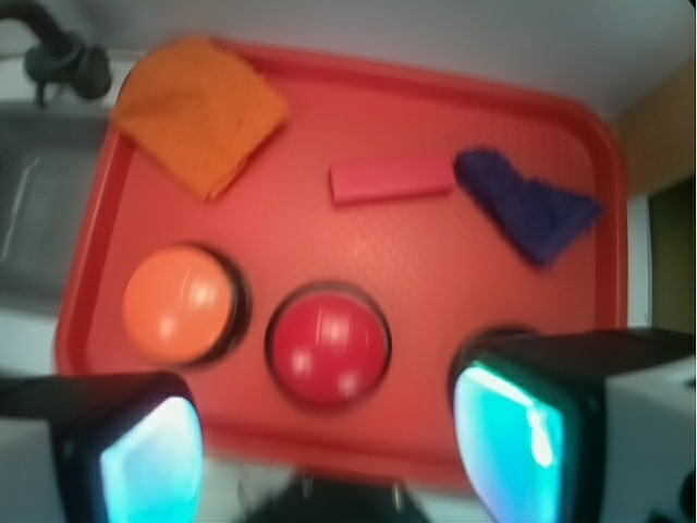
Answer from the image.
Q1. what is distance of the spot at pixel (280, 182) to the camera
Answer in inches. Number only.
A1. 10.6

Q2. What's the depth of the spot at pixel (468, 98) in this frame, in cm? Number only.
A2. 28.1

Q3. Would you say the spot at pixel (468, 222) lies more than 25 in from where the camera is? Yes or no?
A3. no

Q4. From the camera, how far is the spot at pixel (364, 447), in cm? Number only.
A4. 24.1

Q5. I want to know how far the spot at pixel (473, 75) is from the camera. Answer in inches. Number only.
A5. 10.9

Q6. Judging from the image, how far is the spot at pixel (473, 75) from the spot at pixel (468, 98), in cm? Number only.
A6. 1.8

